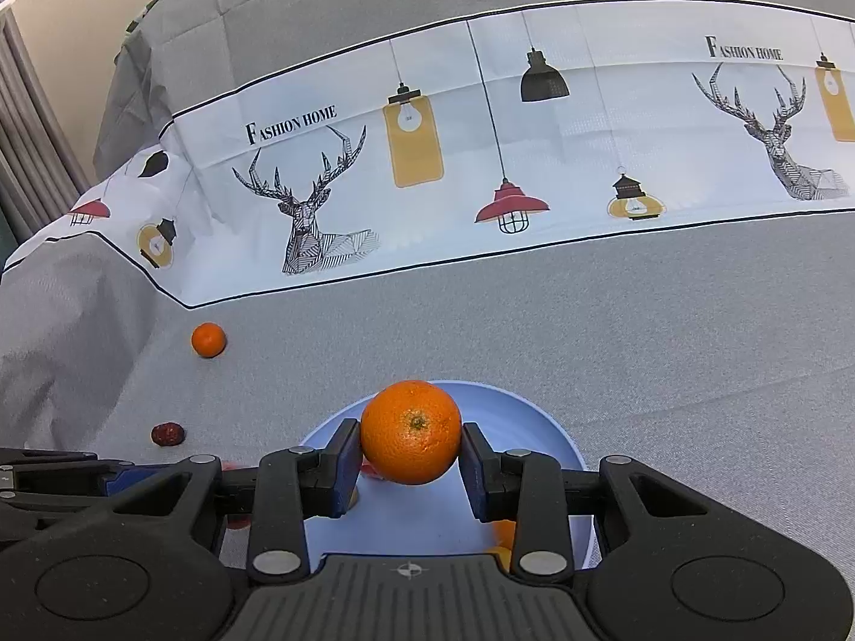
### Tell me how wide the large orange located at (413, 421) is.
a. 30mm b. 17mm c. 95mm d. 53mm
a

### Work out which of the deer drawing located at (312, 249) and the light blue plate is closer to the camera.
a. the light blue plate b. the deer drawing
a

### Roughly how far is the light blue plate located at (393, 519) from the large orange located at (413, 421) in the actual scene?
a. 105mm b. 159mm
b

